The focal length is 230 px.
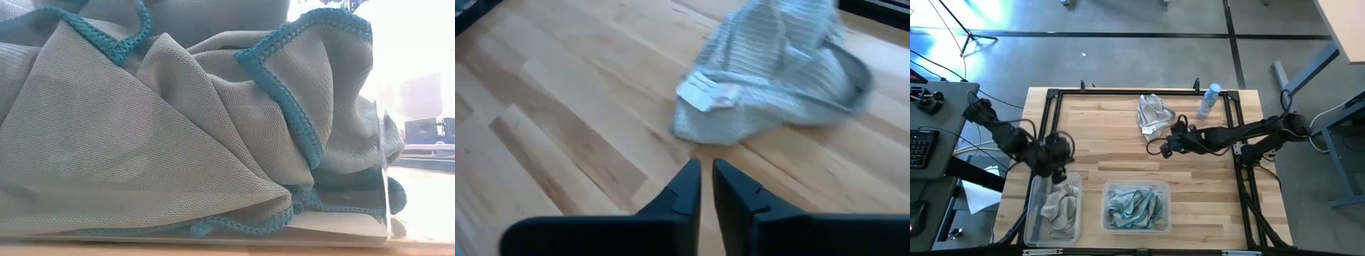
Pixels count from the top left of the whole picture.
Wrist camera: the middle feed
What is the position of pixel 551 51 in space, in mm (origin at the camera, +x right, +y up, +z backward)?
(-210, 119, -354)

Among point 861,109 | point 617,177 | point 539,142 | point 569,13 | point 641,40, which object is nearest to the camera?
point 861,109

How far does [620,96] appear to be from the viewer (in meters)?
0.300

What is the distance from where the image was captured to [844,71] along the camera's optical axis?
229 millimetres

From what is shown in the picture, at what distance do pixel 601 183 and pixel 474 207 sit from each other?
157 millimetres

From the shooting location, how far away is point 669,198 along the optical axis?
0.066 m

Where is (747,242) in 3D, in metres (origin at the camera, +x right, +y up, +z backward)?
(0.016, -0.031, -0.062)

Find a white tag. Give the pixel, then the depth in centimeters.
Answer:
[703, 91], 25.1 centimeters

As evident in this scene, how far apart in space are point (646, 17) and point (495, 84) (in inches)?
9.79

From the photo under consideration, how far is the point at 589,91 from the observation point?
1.019 ft

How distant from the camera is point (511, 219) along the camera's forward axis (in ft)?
0.837

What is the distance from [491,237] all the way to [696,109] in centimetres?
26.5

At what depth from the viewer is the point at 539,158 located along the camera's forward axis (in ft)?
0.922

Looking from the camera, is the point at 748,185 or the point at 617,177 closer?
the point at 748,185

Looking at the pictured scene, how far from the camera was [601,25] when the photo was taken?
36.1 cm

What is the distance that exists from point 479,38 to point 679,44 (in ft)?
1.181

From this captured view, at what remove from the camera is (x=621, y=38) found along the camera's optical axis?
0.342 meters
